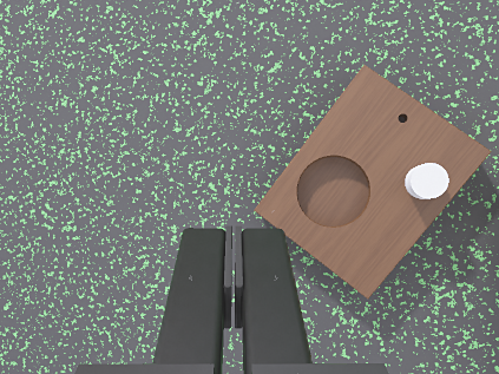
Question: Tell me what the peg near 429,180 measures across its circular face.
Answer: ~2.0 cm.

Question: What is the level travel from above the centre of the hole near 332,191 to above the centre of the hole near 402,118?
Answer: ~6.0 cm.

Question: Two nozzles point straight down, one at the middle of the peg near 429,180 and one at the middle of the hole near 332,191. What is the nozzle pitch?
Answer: ~5.3 cm.

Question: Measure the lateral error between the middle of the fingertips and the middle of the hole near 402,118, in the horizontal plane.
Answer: ~9.6 cm.

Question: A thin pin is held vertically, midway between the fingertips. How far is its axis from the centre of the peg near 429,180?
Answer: ~8.8 cm.

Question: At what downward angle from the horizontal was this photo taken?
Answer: ~80 degrees.

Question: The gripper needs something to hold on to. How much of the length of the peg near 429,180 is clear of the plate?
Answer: ~1.6 cm.

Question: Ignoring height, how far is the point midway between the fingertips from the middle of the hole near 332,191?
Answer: ~3.7 cm.

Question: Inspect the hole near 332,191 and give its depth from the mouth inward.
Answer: ~1.0 cm.

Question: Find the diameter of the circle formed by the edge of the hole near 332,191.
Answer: ~4.5 cm.

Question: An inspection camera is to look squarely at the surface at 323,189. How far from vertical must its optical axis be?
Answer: ~0 degrees.

